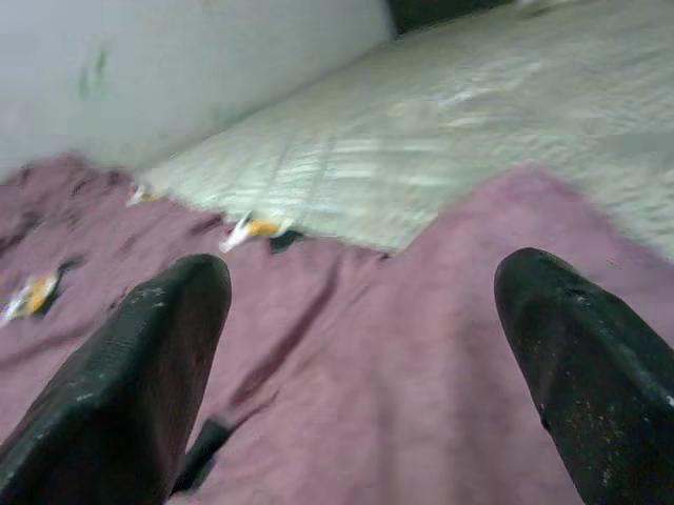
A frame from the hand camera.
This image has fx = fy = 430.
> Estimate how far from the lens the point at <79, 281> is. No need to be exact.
Approx. 21 in
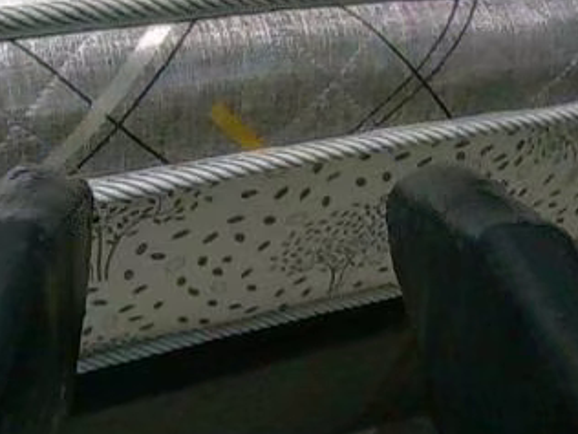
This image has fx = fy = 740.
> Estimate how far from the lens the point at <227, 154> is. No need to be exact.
Approx. 13 in
